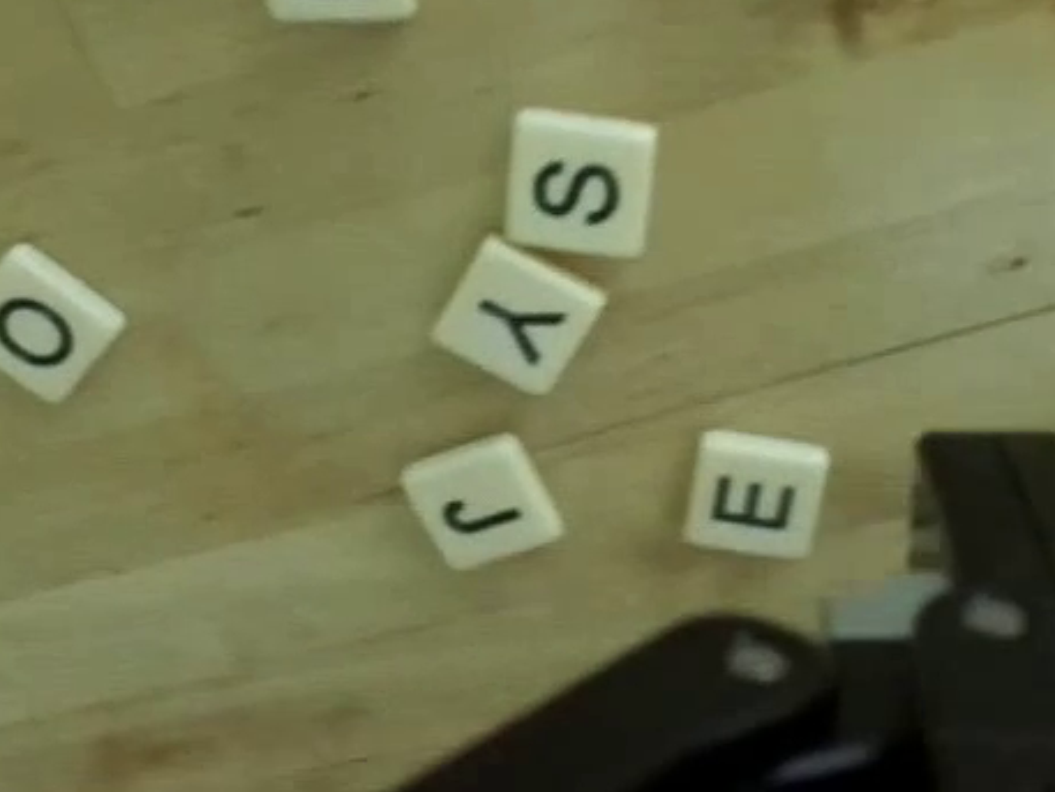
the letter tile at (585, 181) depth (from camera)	23 centimeters
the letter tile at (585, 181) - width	2 centimeters
